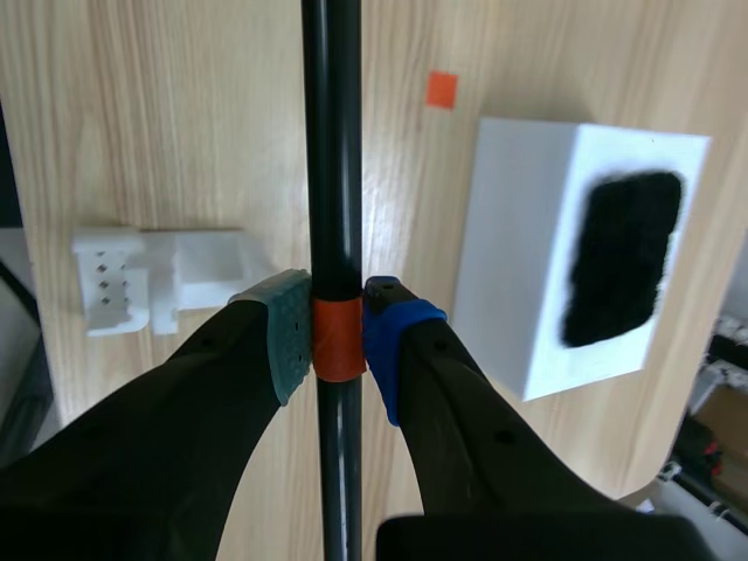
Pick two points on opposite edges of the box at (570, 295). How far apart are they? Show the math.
Physical size ≈ 15.1 cm
Edge pixels: (556, 391), (595, 125)
Apparent size = √((595 − 556)² + (391 − 125)²) = 269 px
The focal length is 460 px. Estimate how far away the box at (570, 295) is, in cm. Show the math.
Depth = focal length × physical size / apparent size = 460 × 15.1 / 269 = 25.8 cm
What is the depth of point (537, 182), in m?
0.239
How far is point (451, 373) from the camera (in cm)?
8.1
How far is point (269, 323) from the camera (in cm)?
10.0
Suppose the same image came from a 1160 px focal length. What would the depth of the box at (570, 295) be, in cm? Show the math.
Depth = focal length × physical size / apparent size = 1160 × 15.1 / 269 = 65.1 cm
